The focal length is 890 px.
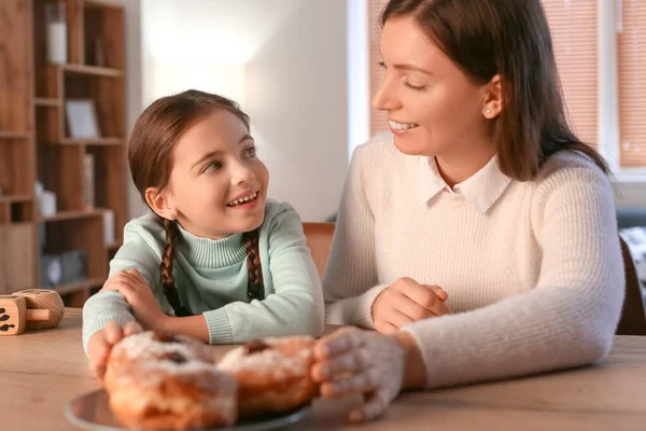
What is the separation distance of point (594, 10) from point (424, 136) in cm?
413

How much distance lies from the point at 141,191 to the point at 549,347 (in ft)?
2.61

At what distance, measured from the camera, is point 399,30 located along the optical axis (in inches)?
53.2

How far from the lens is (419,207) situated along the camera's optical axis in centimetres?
155

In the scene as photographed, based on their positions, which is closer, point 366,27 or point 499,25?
point 499,25

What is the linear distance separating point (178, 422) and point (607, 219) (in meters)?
0.77

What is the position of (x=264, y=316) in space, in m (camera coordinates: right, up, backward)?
(-0.09, -0.15, -1.29)

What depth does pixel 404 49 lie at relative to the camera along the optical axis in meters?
1.34

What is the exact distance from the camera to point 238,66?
5.38 metres

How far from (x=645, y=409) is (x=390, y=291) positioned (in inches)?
17.5

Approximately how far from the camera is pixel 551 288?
1112 millimetres

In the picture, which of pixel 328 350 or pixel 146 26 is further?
pixel 146 26

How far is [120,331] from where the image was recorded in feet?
3.03

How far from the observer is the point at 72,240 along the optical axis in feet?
17.1

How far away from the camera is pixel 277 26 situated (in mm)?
5367

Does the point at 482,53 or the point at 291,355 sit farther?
the point at 482,53

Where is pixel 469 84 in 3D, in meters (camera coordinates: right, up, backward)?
(0.22, 0.20, -1.36)

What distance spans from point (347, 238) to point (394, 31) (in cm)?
46

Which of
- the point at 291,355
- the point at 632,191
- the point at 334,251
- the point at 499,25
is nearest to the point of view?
the point at 291,355

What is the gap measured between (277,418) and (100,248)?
453cm

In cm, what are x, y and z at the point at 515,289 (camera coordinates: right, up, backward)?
(31, -12, -146)

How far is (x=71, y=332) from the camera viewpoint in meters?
1.36

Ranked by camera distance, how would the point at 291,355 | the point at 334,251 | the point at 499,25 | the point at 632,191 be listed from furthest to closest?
the point at 632,191
the point at 334,251
the point at 499,25
the point at 291,355
